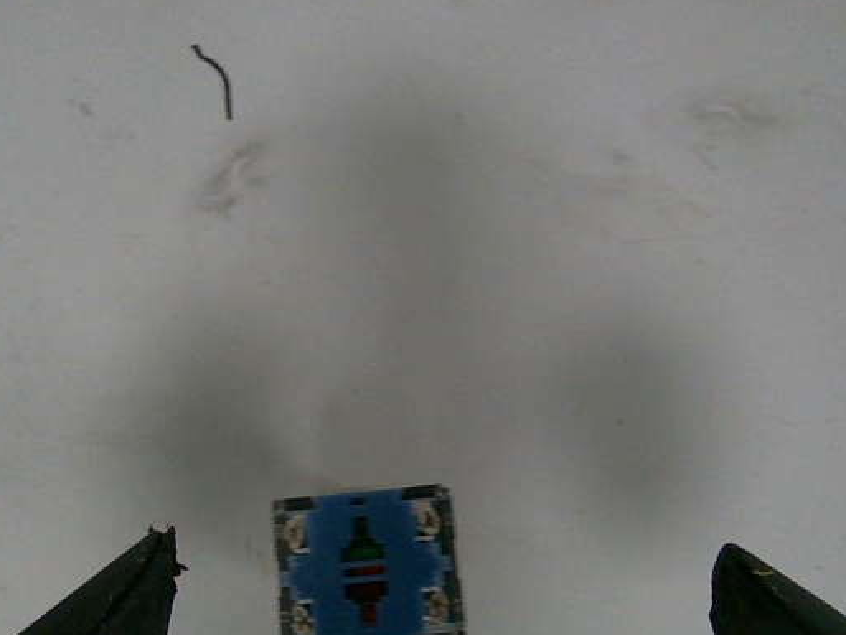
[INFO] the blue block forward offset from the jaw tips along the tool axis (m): 0.016
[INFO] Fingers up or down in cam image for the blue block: down
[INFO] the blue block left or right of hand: left
